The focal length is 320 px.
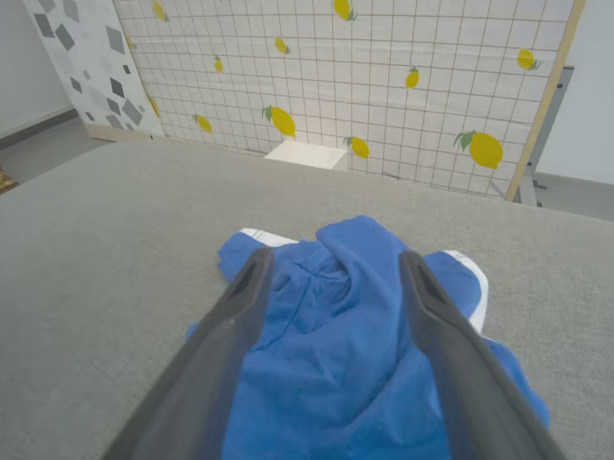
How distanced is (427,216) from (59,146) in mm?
1782

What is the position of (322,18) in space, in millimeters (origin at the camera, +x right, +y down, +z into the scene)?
(40, -512, 754)

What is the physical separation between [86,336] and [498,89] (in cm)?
82.5

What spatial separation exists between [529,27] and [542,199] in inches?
20.58

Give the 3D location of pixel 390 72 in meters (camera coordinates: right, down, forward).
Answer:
(0.205, -0.384, 0.754)

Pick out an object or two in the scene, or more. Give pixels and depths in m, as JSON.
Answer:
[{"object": "garment", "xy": [338, 319], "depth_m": 0.173}]

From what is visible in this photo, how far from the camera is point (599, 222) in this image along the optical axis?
12.08 inches

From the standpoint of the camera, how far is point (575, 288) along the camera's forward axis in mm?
240

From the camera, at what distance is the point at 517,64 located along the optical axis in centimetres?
62.2

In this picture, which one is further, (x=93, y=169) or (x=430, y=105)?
(x=430, y=105)

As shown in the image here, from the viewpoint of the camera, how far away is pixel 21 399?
8.78 inches

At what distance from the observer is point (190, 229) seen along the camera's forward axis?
1.113 feet

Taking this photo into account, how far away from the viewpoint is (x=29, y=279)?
0.308 meters

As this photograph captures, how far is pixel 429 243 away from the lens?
0.292m

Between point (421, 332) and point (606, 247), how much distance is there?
1.046 feet

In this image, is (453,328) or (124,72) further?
(124,72)

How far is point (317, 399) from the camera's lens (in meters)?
0.156

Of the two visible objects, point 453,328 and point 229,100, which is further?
point 229,100
